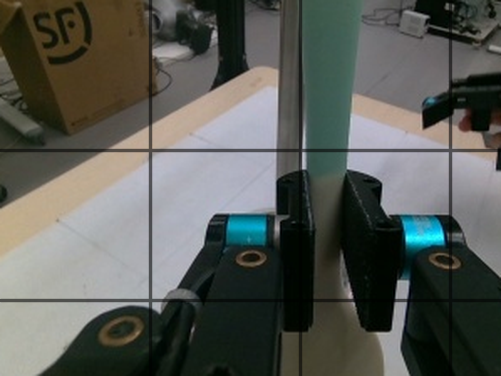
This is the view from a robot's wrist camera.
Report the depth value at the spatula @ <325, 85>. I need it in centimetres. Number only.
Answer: 8.1
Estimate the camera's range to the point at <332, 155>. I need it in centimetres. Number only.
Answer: 8.6
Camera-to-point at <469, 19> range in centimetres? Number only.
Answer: 282.6
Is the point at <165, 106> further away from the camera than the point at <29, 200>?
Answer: yes
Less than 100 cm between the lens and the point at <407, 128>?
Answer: yes
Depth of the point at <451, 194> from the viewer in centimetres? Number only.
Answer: 42.9
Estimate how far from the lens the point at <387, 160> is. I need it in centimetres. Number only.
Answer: 48.1
